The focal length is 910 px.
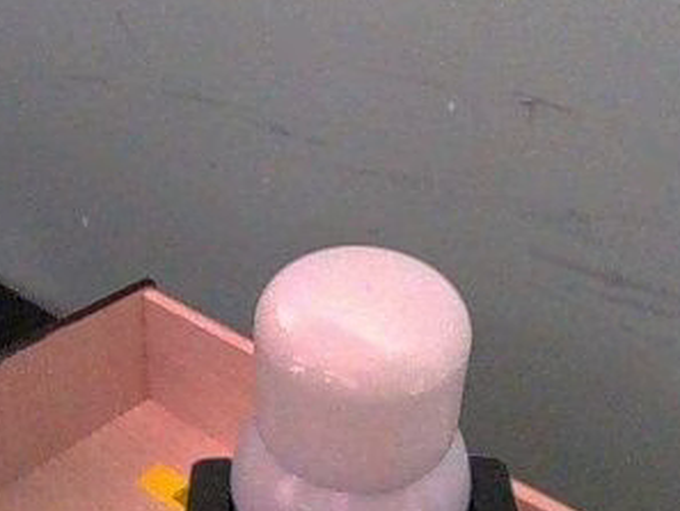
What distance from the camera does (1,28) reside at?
1.687 feet

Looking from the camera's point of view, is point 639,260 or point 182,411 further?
point 182,411

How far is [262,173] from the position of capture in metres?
0.430

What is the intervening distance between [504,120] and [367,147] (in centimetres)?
6.8

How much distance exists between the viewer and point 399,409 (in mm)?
131

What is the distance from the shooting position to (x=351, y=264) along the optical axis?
142 millimetres

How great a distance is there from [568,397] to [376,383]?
26.2cm

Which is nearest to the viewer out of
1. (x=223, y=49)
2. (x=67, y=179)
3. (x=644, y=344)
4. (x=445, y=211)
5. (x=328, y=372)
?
(x=328, y=372)

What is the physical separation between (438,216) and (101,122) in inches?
8.46

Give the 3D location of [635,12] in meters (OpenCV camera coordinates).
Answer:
(0.097, -0.080, 0.295)

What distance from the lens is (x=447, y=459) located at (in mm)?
146

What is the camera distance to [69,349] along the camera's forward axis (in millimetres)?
341

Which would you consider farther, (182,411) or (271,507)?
(182,411)

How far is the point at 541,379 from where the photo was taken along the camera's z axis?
37.7 cm

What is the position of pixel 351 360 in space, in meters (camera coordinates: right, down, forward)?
(0.002, 0.015, 0.129)

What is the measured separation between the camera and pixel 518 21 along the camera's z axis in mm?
321

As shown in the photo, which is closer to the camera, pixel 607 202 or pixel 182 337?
pixel 607 202

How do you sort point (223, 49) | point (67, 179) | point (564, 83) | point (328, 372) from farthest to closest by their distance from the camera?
point (67, 179), point (223, 49), point (564, 83), point (328, 372)

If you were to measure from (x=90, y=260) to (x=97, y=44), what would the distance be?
14.4 cm

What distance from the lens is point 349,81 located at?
14.85 inches

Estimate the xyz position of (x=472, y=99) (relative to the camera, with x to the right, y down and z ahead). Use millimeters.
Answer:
(51, -60, 344)

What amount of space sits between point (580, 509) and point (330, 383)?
0.295 meters

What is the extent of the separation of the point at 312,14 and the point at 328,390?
0.895ft
